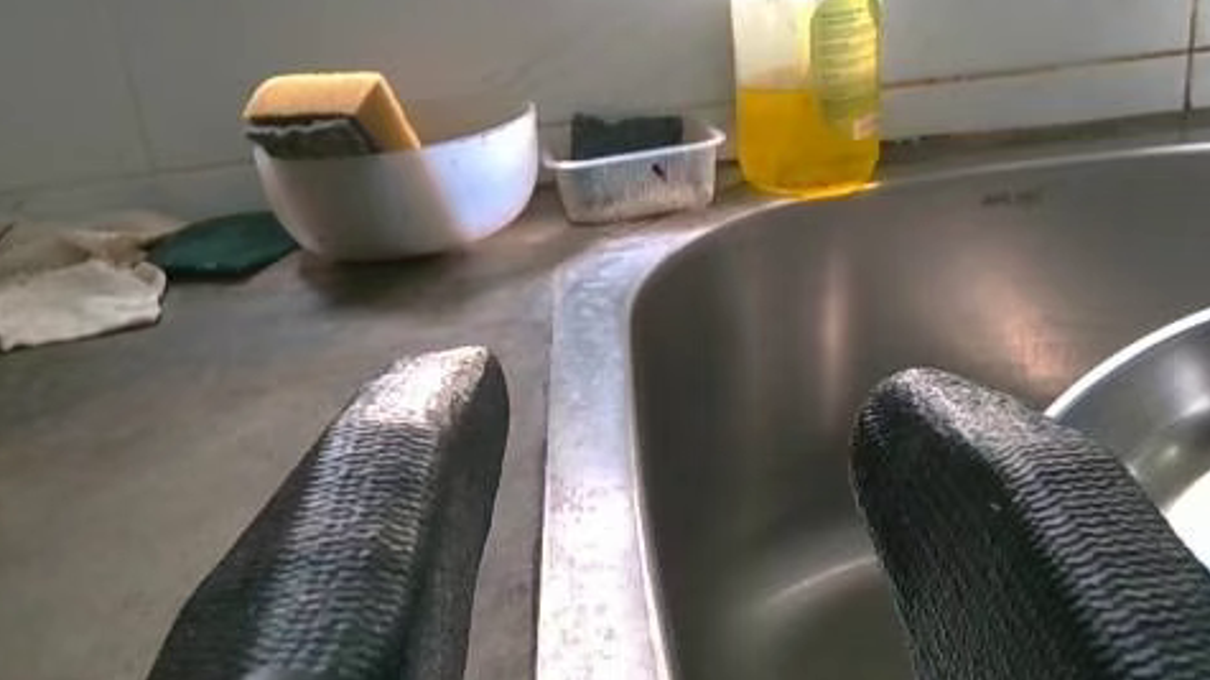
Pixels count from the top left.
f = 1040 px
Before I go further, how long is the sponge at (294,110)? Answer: approx. 2.8 in
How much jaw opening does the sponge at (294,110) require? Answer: approx. 1.3 in
